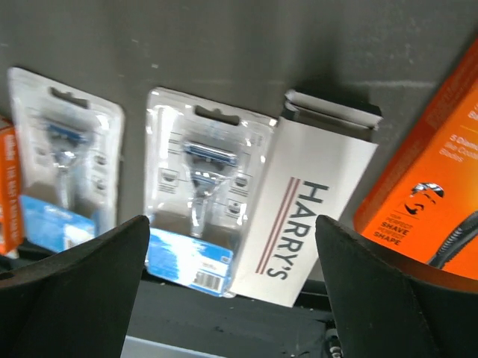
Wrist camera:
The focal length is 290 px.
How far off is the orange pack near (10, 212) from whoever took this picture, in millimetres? Around 311 millimetres
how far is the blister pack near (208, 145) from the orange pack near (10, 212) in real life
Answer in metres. Around 0.246 metres
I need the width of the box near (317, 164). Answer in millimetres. Around 56 millimetres
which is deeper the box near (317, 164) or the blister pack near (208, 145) The blister pack
